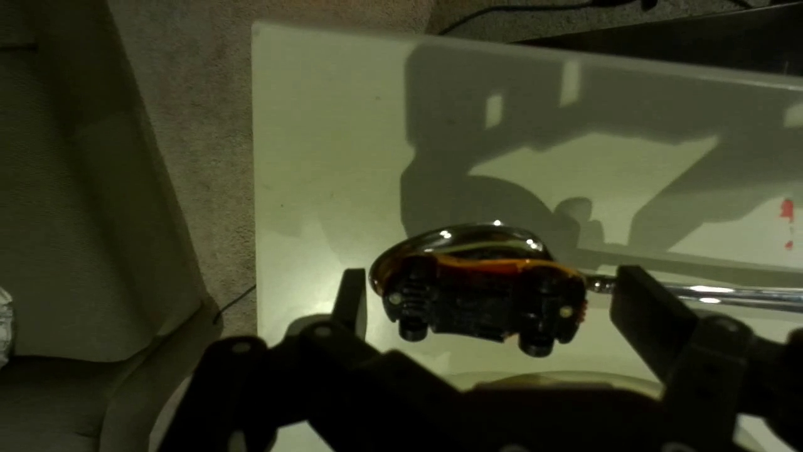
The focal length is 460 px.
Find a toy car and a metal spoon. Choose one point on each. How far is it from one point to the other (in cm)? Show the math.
Toy car: pixel (477, 307), depth ≈ 14.7 cm
Metal spoon: pixel (721, 292), depth ≈ 16.5 cm
Difference across the image ≈ 9.0 cm
Depth difference = 16.5 − 14.7 = 1.8 cm
Total distance = √(difference across the image² + depth difference²) = √(9.0² + 1.8²) = 9.2 cm
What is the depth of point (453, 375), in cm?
19.8
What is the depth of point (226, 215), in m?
1.464
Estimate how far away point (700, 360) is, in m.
0.094
